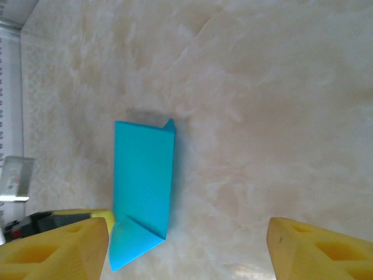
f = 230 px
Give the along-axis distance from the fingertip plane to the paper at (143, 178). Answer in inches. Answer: 4.8 inches
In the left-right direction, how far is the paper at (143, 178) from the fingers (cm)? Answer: 4.3 centimetres left
